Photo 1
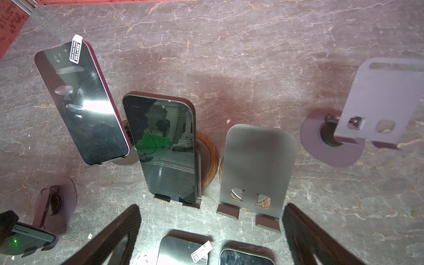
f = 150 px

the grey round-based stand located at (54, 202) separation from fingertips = 32.3 cm
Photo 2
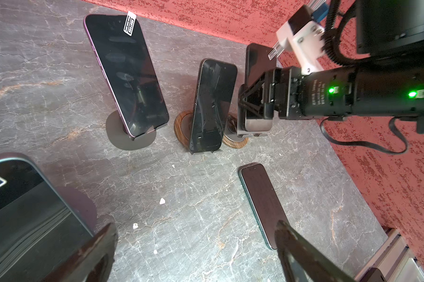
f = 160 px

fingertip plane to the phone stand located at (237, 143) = 26.1 cm
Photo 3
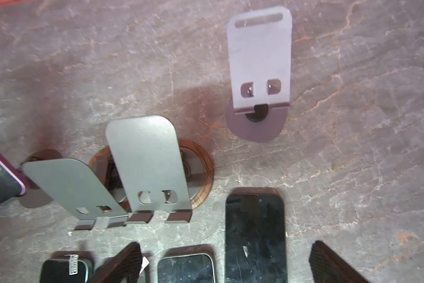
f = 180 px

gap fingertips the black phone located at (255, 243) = 13.1 cm
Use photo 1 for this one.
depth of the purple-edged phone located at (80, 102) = 19.3 cm
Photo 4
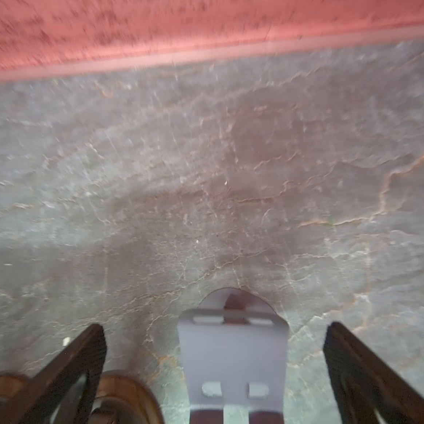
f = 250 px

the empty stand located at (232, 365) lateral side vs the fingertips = right
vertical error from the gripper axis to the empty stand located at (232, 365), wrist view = 5.4 cm down
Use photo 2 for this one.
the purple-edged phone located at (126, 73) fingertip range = 20.2 cm
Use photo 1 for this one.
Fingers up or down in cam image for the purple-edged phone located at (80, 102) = up
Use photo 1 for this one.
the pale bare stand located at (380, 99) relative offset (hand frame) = 17.4 cm right / 4.5 cm up / 8.3 cm forward
